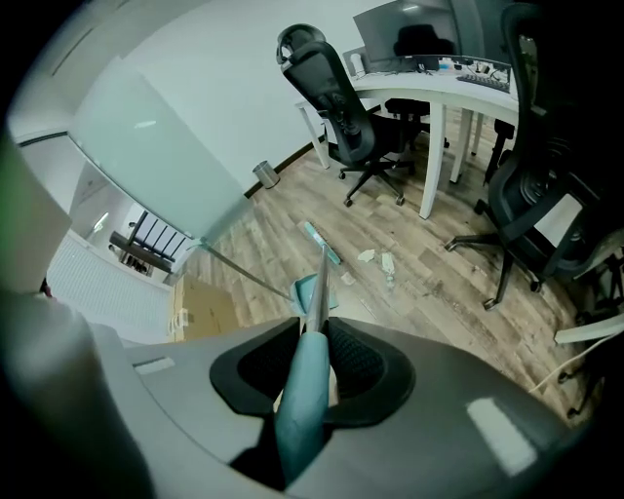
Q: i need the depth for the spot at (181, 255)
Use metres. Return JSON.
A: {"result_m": 1.905}
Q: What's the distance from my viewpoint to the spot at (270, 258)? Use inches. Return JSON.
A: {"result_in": 46.2}
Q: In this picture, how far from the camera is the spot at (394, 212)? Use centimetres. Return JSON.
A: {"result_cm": 92.9}
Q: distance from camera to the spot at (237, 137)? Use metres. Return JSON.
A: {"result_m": 1.416}
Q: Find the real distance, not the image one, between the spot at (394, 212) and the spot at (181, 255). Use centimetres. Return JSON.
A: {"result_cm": 291.2}
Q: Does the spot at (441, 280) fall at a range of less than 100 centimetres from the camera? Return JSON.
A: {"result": true}
